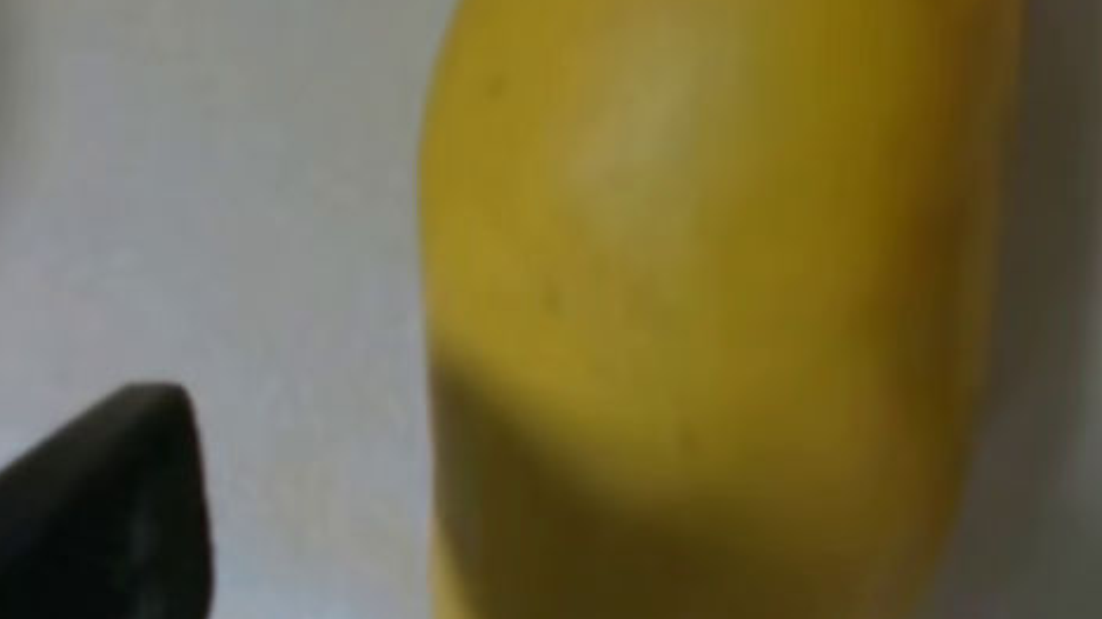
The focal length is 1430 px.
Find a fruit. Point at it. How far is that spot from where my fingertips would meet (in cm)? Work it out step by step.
Where the fingertips would meet: pixel (744, 461), depth ~ 12.0 cm
Fruit: pixel (726, 78), depth ~ 12.5 cm
Forward = object depth - fingertip depth = 12.5 - 12.0 = 0.5 cm
Right of the fingertips ~ -0.1 cm
Down from the fingertips ~ -3.2 cm
Total distance = sqrt(forward**2 + right**2 + down**2) = sqrt(0.5**2 + (-0.1)**2 + (-3.2)**2) = 3.2 cm
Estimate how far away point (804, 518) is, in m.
0.134
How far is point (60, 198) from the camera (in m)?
0.201
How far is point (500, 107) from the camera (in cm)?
13.4
